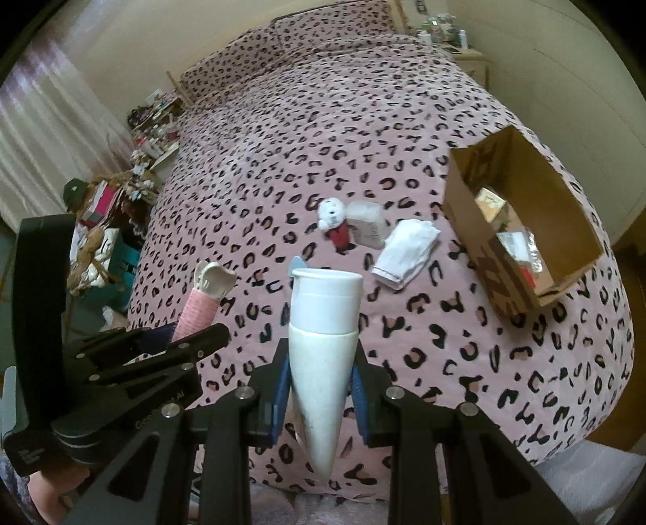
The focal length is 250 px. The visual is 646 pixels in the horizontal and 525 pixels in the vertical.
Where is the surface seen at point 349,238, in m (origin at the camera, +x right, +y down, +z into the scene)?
(0.059, -0.078, 0.465)

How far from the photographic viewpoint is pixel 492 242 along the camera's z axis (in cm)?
24.1

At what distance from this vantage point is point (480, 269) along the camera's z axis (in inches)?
12.95

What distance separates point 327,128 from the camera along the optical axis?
2.095 feet

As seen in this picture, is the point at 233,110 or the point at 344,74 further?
the point at 233,110

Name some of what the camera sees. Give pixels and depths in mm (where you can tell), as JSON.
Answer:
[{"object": "wall", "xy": [545, 81]}, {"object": "white tube", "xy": [325, 335], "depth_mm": 87}, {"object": "brown cardboard box", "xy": [521, 226], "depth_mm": 337}]

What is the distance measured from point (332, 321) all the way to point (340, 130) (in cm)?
68.6

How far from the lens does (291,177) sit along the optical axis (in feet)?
1.958

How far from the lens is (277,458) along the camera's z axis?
35.4 cm

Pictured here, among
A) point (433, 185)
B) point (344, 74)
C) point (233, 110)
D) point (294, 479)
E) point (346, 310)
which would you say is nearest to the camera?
point (346, 310)

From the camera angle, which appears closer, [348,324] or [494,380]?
[348,324]

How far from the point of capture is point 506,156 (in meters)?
0.284

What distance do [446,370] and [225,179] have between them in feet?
2.626

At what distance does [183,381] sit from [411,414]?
101 mm

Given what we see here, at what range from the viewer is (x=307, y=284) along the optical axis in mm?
88

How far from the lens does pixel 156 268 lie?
69.5 cm

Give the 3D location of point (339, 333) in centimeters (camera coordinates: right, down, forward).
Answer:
(0.7, 2.0, 8.8)

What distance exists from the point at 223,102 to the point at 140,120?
0.843 m
